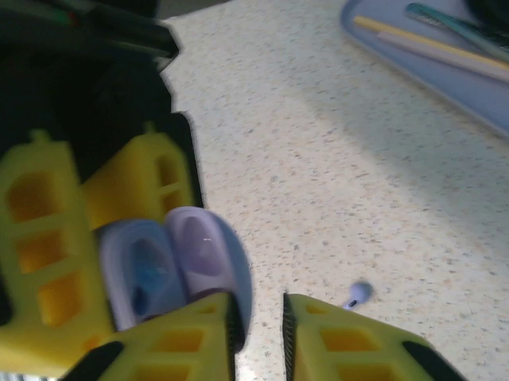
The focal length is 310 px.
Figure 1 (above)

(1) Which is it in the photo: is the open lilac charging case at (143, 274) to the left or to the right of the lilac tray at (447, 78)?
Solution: Left
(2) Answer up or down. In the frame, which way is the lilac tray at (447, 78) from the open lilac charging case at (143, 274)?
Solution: Up
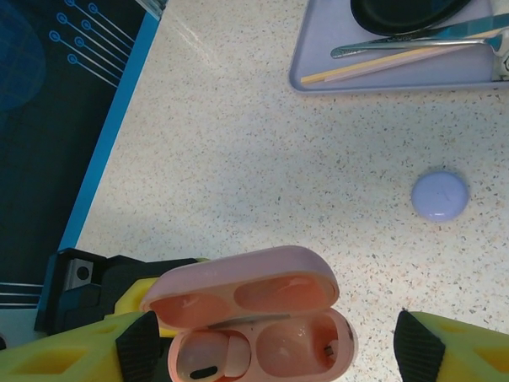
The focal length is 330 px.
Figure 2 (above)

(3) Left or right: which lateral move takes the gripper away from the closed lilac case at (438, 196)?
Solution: Left
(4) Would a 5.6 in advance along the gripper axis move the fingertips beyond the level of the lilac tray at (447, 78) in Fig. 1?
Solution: No
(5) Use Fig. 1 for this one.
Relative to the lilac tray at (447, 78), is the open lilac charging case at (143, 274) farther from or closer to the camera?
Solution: Closer
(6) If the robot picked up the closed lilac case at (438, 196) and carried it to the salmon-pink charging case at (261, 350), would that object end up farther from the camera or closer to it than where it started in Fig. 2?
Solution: Closer
